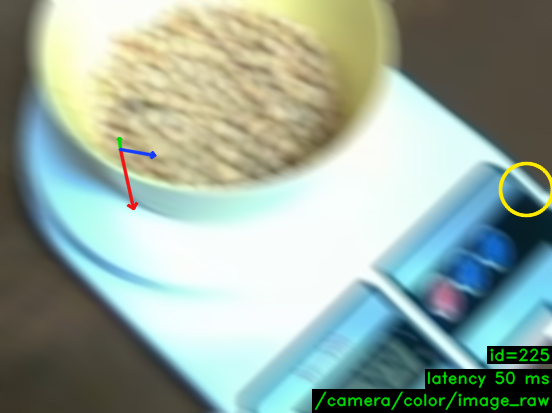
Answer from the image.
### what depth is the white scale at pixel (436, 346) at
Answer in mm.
About 321 millimeters.

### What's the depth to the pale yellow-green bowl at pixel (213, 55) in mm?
About 339 millimeters.

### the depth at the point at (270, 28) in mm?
About 347 millimeters.

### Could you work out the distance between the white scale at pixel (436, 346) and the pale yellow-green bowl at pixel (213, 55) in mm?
About 136 millimeters.

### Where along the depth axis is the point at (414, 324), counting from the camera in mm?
About 324 millimeters.

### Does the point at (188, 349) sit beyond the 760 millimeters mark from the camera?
Nope.

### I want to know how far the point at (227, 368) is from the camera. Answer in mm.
About 310 millimeters.

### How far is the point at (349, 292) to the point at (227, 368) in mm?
About 54 millimeters.

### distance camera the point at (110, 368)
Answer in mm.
About 330 millimeters.

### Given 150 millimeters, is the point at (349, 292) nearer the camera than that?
Nope.

